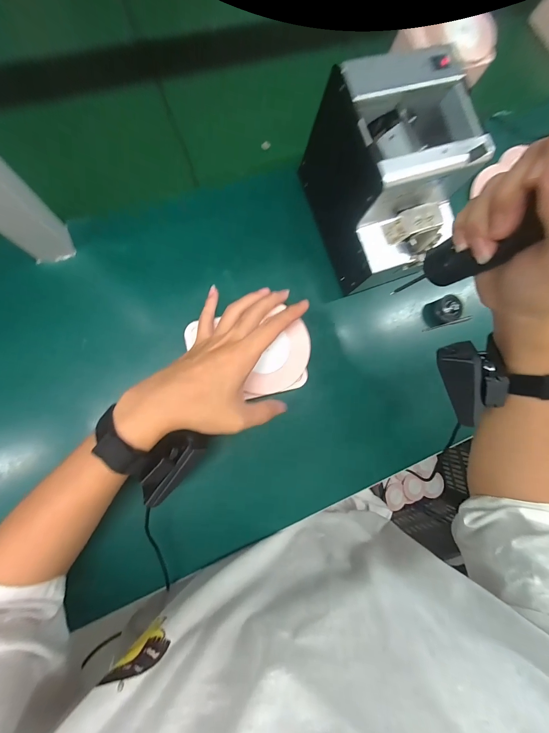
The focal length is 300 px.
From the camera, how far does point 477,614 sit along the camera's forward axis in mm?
217

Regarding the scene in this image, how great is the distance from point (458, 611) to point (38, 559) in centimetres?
33.9

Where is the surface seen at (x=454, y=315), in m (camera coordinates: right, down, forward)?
(0.244, -0.069, 0.401)

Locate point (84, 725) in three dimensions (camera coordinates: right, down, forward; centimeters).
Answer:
(-11.2, 21.2, 17.5)

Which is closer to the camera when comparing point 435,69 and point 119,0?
point 435,69

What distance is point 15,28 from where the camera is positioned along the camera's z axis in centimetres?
40.3

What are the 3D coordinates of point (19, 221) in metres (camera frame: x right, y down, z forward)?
(-0.249, -0.141, 0.288)

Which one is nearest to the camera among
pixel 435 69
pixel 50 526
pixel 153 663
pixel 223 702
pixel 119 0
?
pixel 223 702

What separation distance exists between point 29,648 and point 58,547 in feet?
0.217

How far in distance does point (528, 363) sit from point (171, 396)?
278 mm

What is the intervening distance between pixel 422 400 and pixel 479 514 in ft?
0.462

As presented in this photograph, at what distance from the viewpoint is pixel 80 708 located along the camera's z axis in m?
0.185

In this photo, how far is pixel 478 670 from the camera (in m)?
0.174

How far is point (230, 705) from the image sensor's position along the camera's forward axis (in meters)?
0.181

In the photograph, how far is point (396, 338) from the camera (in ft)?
1.429

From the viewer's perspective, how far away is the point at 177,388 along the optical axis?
255 millimetres

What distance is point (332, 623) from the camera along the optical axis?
21.6cm

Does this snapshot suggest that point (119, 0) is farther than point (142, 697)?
Yes

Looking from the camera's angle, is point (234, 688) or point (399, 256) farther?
point (399, 256)

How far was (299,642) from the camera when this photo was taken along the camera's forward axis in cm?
20.3

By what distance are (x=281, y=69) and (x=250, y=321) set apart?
0.360 metres

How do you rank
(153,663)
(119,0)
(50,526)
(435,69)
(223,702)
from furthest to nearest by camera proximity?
(119,0)
(435,69)
(50,526)
(153,663)
(223,702)

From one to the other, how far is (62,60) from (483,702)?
0.810 meters
